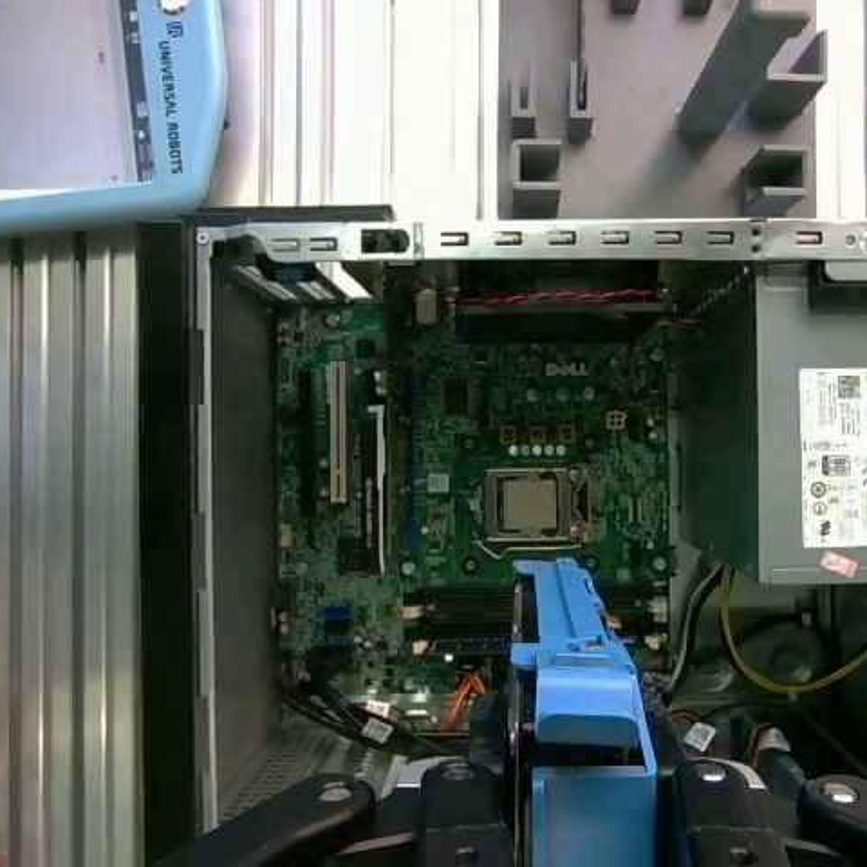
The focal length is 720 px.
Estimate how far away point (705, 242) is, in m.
0.295
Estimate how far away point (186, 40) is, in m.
0.419
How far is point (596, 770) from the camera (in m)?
0.119
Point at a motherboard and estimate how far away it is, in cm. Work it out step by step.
Position in the image: (445, 459)
Endpoints: (279, 489), (669, 489)
Size in pixels = 669 − 279 = 390 px
Physical size ≈ 24.3 cm
Distance from the camera = focal length × physical size ÷ size in pixels = 720 × 24.3 ÷ 390 = 44.9 cm
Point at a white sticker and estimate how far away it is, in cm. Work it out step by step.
Position in the image: (849, 492)
Endpoints: (847, 370), (851, 547)
Size in pixels = √((851 − 847)² + (547 − 370)²) = 177 px
Physical size ≈ 7.7 cm
Distance from the camera = focal length × physical size ÷ size in pixels = 720 × 7.7 ÷ 177 = 31.3 cm
